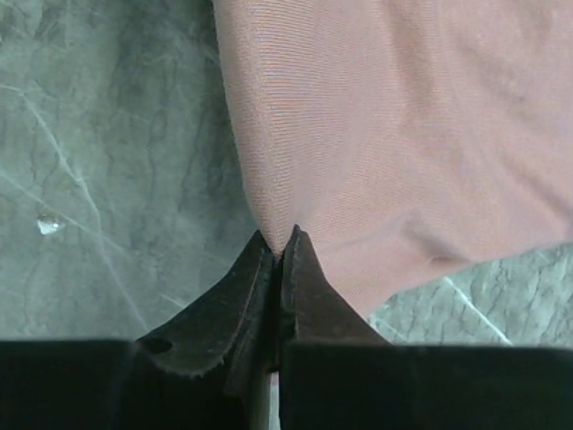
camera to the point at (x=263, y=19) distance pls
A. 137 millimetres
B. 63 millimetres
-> A
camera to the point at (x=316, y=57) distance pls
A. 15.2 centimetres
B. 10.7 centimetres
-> A
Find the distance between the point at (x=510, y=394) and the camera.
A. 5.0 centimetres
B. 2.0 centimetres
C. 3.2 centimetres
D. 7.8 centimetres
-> C
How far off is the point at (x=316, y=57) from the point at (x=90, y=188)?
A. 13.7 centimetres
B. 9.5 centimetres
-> B
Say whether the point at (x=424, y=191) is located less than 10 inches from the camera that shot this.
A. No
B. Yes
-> B
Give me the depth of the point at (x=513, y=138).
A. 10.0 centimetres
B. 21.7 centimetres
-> B
